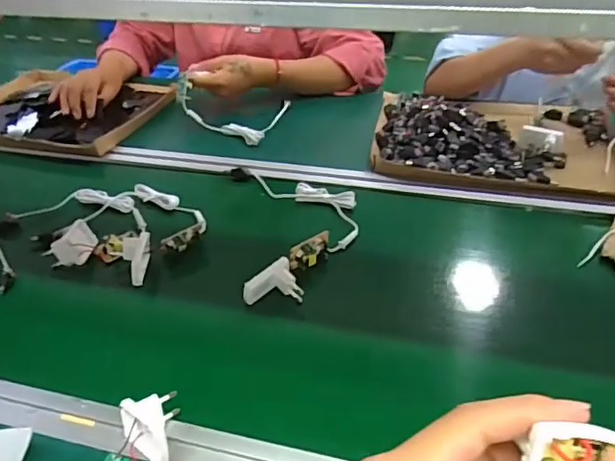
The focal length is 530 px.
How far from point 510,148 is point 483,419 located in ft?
2.294

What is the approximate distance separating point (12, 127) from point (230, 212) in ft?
1.588

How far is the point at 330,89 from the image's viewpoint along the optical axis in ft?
3.318

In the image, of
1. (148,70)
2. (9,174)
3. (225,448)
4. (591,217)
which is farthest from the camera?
(9,174)

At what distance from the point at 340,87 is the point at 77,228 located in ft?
1.880

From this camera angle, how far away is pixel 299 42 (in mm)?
1097

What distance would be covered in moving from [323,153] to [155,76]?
0.484 m

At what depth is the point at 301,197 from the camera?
73.4 cm

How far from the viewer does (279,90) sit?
3.331ft

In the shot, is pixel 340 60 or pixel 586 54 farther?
pixel 340 60

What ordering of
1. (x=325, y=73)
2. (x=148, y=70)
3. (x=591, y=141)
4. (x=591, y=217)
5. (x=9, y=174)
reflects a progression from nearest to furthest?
(x=591, y=217) → (x=591, y=141) → (x=325, y=73) → (x=148, y=70) → (x=9, y=174)

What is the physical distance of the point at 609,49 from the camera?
39.86 inches

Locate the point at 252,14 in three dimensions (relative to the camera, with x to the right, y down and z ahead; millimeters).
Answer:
(-24, -96, 232)

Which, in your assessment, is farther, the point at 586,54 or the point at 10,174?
the point at 10,174

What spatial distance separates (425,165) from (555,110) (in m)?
0.336

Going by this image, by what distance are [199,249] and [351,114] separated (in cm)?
52.7

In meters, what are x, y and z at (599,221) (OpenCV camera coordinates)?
(0.374, -0.011, 0.680)

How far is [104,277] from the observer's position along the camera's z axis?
2.182ft

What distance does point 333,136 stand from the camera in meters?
1.075

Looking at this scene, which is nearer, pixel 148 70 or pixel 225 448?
pixel 225 448

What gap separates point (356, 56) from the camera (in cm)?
100.8

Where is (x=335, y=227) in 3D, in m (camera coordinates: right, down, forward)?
(0.036, -0.005, 0.687)

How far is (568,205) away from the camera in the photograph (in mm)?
704
